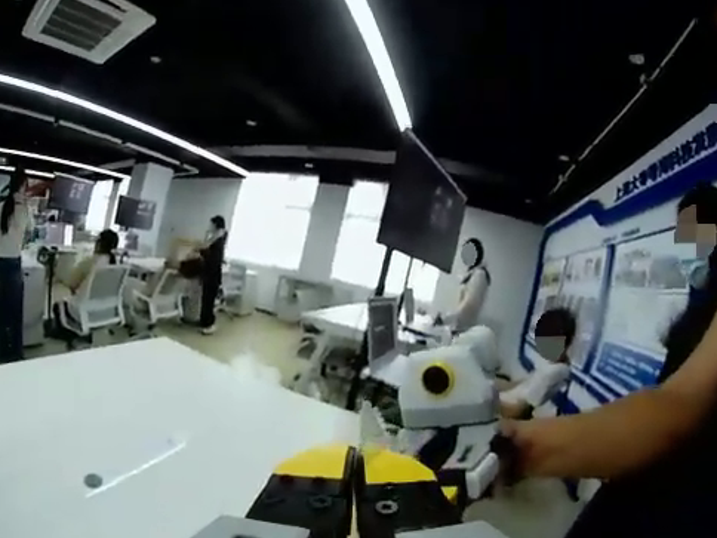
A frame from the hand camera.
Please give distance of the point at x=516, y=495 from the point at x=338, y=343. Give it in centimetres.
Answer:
173
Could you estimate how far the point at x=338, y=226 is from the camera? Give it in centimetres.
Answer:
474
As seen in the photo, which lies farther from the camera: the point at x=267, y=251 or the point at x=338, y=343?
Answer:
point at x=267, y=251
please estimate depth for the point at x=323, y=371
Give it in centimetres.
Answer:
252
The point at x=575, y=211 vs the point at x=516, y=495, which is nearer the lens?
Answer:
point at x=516, y=495
